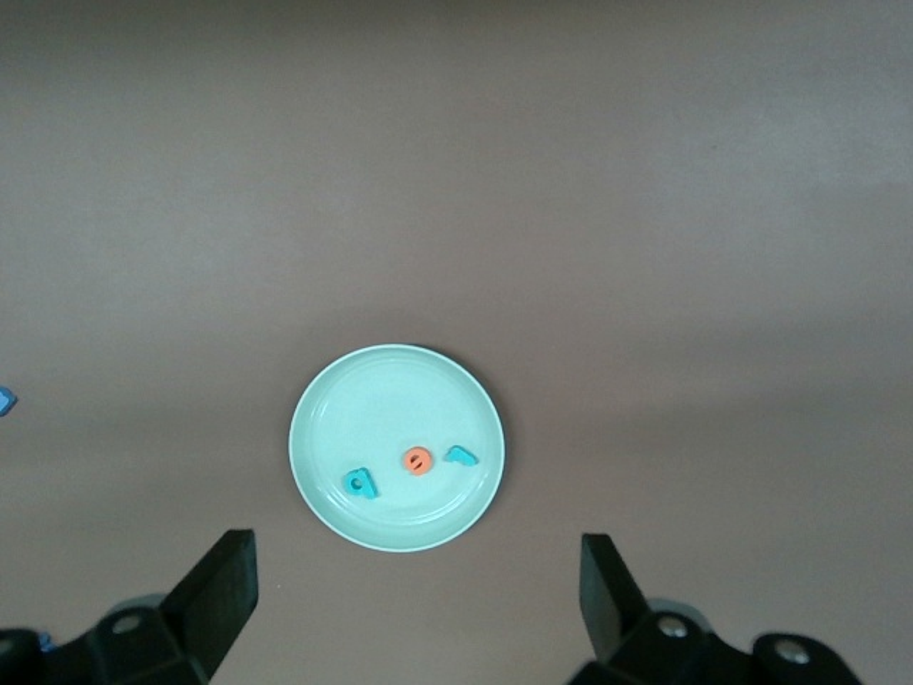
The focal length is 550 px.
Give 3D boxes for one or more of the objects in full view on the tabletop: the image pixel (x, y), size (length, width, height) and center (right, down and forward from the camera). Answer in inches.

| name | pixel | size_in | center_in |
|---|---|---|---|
| turquoise plate | [394, 447] | [7.6, 7.6, 0.7] | [-2.2, 3.9, 20.4] |

